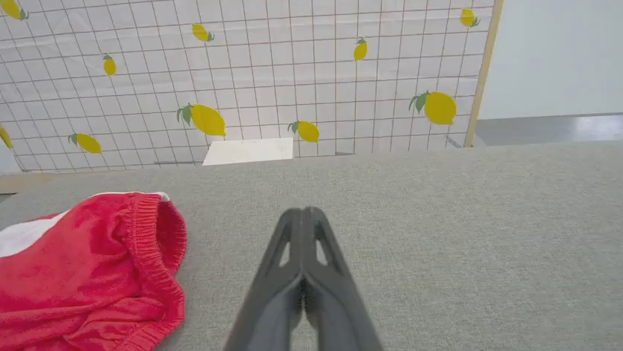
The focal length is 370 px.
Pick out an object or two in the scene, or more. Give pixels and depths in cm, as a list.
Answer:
- garment (53, 311): 19.7 cm

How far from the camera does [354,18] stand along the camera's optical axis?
2.617 feet

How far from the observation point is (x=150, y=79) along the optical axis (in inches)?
33.32

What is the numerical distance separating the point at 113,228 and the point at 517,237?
12.13 inches

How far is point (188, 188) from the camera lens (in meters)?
0.392

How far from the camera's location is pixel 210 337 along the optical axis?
0.758ft

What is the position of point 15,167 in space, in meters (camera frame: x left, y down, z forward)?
(0.835, -0.024, 0.961)

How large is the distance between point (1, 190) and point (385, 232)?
1201 mm

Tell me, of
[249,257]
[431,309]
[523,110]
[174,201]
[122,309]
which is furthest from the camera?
[523,110]

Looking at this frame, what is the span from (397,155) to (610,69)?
1.012 m

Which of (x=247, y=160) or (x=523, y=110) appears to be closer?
(x=247, y=160)

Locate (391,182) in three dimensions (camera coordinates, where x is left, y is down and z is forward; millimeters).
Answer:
(-82, 7, 380)

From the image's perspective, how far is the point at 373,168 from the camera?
0.411 m

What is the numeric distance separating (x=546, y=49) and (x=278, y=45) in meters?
0.747

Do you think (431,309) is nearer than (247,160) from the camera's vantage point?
Yes

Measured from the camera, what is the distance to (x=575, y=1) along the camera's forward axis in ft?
3.168

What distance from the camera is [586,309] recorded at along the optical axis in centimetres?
24.1

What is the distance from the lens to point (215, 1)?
76.3 cm
